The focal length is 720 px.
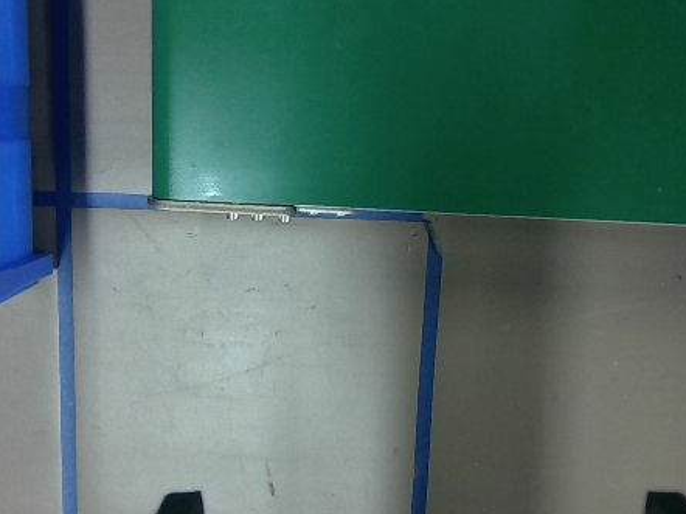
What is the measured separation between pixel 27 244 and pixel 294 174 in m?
0.190

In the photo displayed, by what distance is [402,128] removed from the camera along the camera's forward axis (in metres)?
0.385

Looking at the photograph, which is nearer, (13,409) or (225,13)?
(225,13)

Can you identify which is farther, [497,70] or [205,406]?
[205,406]

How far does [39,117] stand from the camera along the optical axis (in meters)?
0.461

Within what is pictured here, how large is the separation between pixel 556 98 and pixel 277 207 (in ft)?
0.529

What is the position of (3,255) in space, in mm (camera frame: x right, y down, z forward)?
(-199, -1, 432)

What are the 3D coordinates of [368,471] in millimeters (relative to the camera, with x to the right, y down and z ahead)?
(18, 147, 496)

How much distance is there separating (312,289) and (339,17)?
0.582ft

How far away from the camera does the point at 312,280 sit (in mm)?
474

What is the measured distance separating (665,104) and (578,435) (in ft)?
0.756

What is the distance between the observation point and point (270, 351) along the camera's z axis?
0.483m

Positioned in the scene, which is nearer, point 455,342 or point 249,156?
point 249,156

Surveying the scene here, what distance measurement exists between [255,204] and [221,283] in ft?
0.327

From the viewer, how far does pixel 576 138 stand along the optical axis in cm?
38.2

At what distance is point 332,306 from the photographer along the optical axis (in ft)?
1.563

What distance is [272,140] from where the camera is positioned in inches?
15.30

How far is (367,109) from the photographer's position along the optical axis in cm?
38.4

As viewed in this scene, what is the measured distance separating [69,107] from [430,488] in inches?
13.61

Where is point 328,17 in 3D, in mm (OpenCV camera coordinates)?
(-8, -126, 377)

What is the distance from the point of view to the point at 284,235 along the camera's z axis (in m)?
0.469
